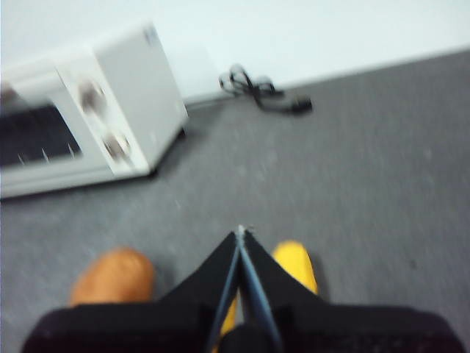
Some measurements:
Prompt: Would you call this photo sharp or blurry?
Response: Blurry

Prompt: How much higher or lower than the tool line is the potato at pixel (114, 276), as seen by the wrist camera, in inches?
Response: 4.5 inches down.

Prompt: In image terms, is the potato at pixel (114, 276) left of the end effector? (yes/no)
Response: Yes.

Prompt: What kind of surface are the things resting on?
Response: A dark grey, flat surface

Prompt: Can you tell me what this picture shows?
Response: A dark gripper reaches over a grey surface with a rounded orange-brown object, something yellow, a black cable and a white box-shaped appliance.

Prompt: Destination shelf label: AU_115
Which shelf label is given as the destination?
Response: AU_115

